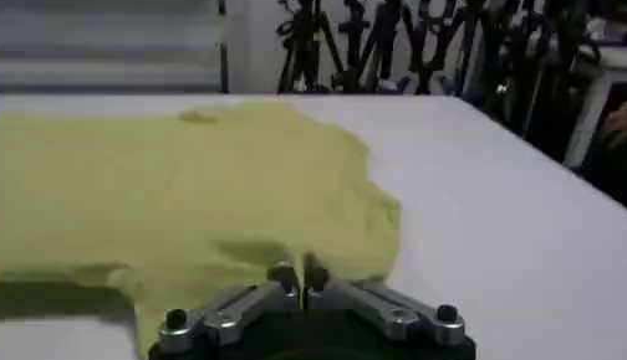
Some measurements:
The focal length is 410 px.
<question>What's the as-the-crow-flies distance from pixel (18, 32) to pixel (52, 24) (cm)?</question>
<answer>They're about 12.7cm apart.</answer>
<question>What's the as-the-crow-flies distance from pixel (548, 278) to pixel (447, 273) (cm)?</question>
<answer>They're about 9.6cm apart.</answer>
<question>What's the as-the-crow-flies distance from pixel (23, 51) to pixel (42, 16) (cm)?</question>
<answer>They're about 14.7cm apart.</answer>
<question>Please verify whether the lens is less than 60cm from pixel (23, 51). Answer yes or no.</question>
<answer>No.</answer>
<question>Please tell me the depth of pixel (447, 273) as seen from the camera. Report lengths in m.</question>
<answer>The camera is 0.396m from pixel (447, 273).</answer>
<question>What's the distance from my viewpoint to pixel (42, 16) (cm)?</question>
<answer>135.3cm or so.</answer>
